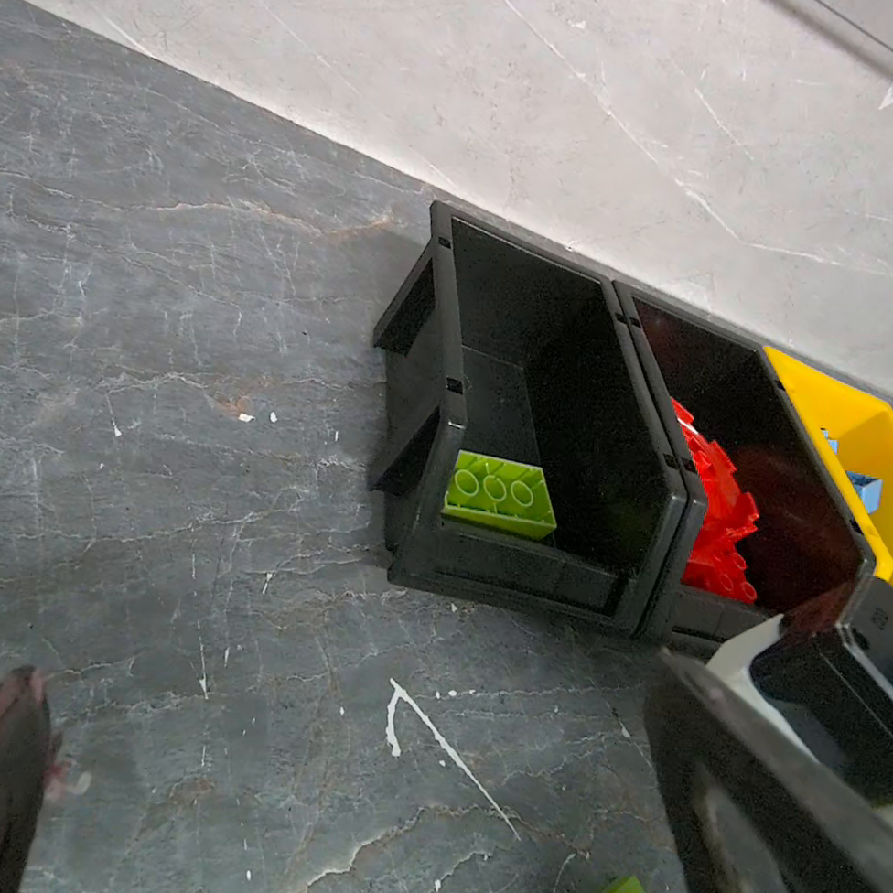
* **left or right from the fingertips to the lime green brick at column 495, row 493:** Right.
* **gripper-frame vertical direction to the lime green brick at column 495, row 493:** Down.
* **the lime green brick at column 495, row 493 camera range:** 30.3cm.
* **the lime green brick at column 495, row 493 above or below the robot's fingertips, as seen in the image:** Above.
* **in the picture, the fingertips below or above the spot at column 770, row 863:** Above.
